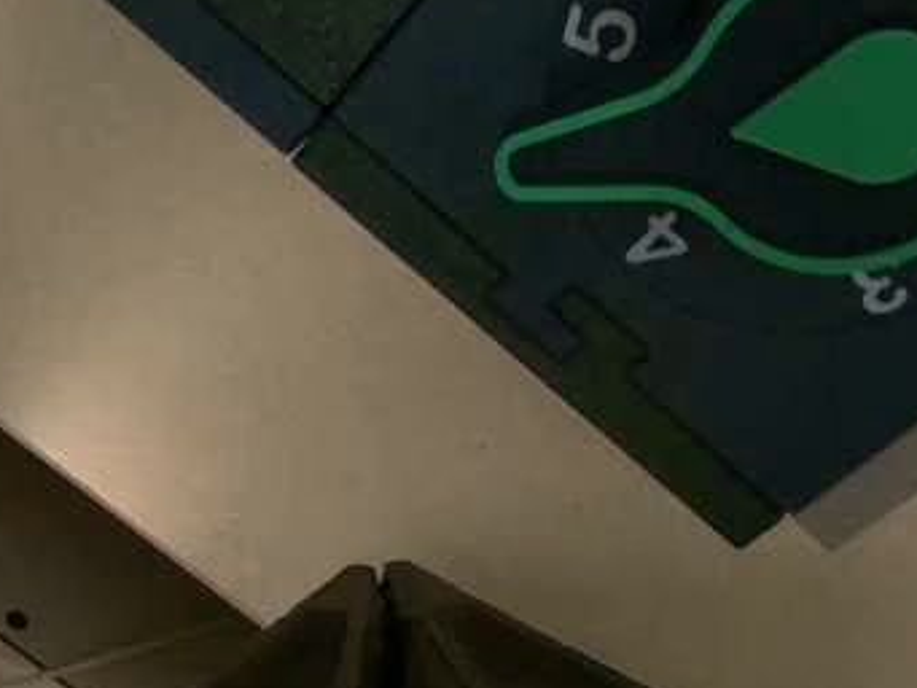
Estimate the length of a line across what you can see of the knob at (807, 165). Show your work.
Physical size ≈ 3.9 cm
Edge pixels: (709, 18), (878, 270)
Size in pixels = √((878 − 709)² + (270 − 18)²) = 303 px
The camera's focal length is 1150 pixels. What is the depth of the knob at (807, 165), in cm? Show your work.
Depth = focal length × physical size ÷ size in pixels = 1150 × 3.9 ÷ 303 = 14.8 cm
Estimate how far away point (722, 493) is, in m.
0.187
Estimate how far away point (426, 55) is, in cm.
16.8
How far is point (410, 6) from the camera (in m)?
0.167
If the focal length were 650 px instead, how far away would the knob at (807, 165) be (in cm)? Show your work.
Depth = focal length × physical size ÷ size in pixels = 650 × 3.9 ÷ 303 = 8.4 cm
